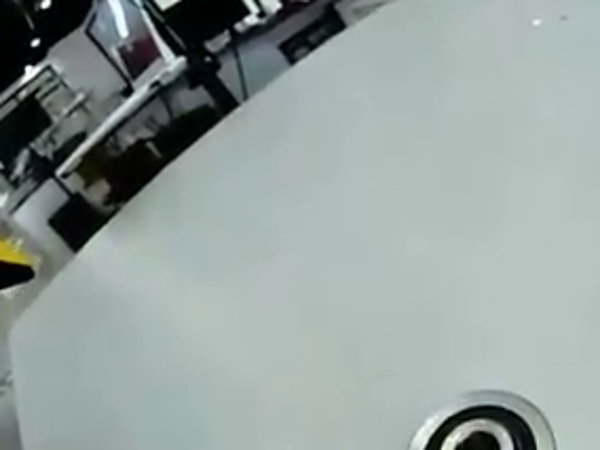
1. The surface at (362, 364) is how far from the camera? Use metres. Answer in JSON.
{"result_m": 0.167}
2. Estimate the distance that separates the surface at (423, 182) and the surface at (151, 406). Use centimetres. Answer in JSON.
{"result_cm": 19.3}
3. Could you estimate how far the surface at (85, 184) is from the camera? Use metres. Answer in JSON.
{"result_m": 2.972}
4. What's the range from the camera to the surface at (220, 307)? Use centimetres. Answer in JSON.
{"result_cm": 25.0}
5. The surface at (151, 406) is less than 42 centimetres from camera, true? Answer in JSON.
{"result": true}
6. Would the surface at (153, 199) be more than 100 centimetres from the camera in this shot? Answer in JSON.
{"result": false}
